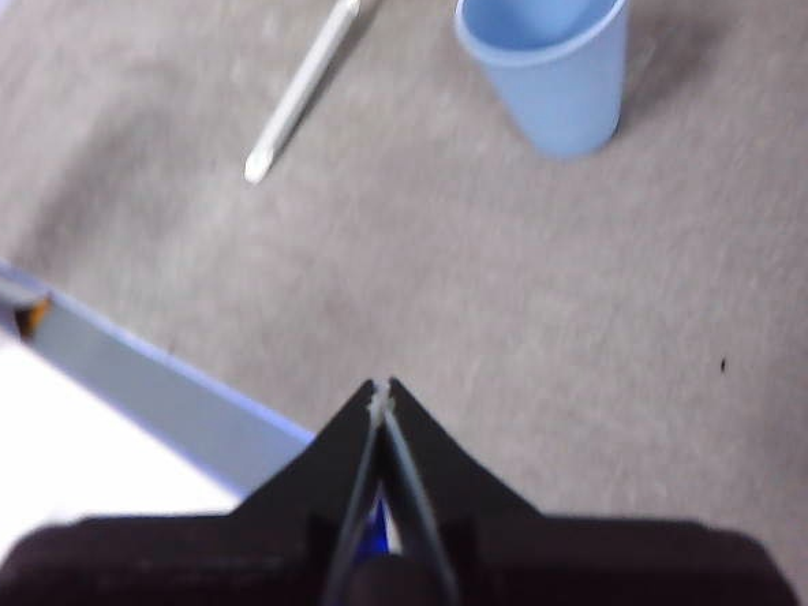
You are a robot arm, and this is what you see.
(1) How far left or right should I steer the arm to line up with the cup brush at (306,67)? Report lengths in cm. Positive means right.
Solution: -5.9
(2) I need the approach-axis distance from the fingertips to the cup brush at (306,67). Report lengths in cm.
Solution: 40.0
